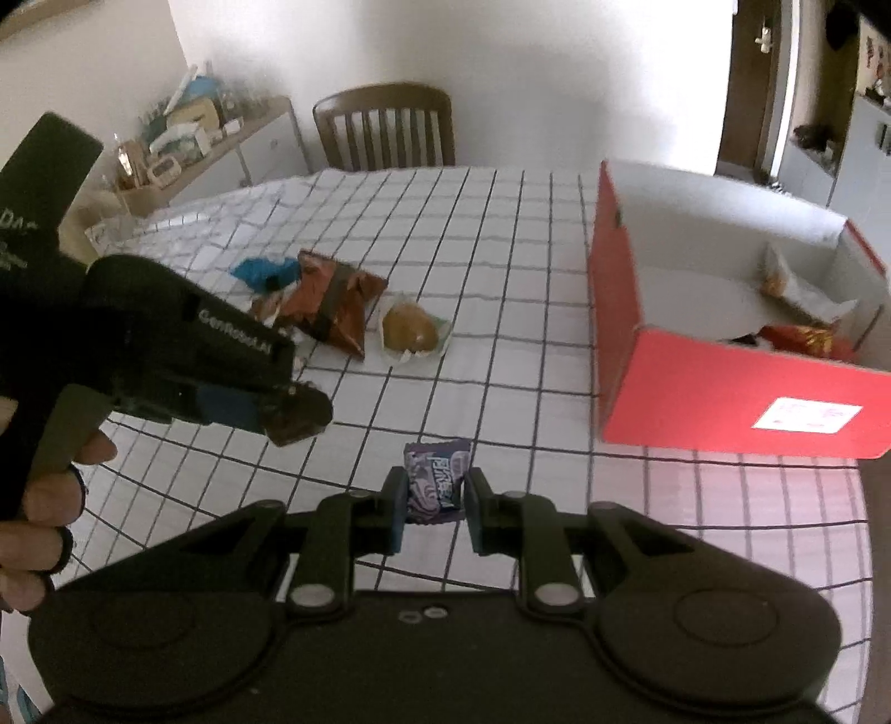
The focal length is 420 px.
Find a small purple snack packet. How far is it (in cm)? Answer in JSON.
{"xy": [437, 484], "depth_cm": 12.8}
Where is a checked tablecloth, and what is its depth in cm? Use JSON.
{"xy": [501, 267], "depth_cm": 37.9}
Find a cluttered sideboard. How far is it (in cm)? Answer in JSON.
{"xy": [189, 145], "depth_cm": 73.8}
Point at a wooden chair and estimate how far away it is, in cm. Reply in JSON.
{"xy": [385, 128], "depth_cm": 103.2}
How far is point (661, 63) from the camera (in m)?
0.716
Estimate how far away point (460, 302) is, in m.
0.357
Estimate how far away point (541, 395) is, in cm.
28.6
